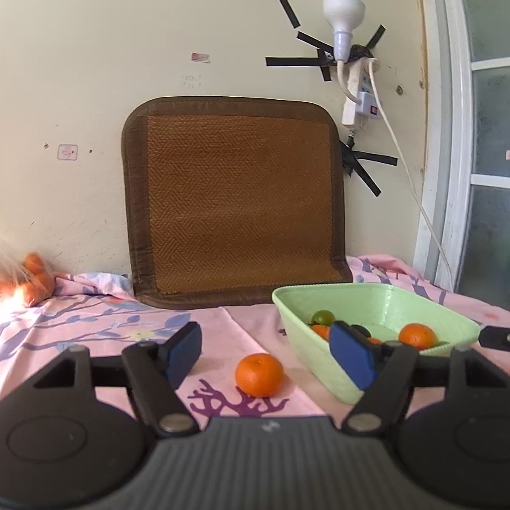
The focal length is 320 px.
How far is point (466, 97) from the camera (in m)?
0.548
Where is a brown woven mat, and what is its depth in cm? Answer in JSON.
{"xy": [237, 200], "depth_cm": 49.4}
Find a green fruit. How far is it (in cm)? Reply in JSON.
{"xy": [323, 315], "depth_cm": 32.7}
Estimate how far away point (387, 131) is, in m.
0.612
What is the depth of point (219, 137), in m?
0.459
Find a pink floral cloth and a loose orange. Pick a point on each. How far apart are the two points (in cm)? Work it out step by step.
Pink floral cloth: pixel (92, 336), depth: about 28.0 cm
Loose orange: pixel (259, 375), depth: about 21.8 cm
Gap in the image plane: about 17.3 cm
Depth gap = 28.0 - 21.8 = 6.2 cm
Total distance = sqrt(gap in the image plane^2 + depth gap^2) = sqrt(17.3^2 + 6.2^2) = 18.4 cm
